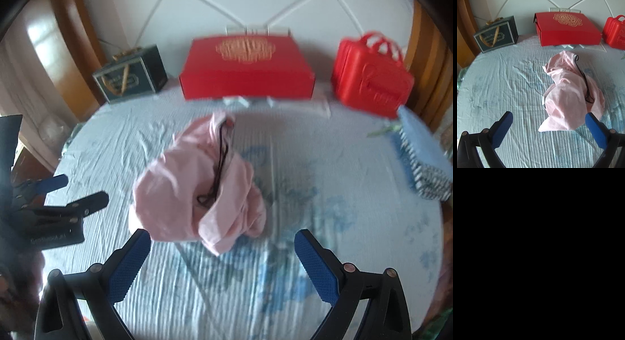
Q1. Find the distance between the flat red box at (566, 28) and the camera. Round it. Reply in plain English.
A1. It's 35 cm away.

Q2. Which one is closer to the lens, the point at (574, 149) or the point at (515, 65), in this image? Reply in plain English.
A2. Closer: the point at (574, 149)

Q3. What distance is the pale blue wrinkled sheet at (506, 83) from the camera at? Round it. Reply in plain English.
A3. The camera is 36 cm from the pale blue wrinkled sheet at (506, 83).

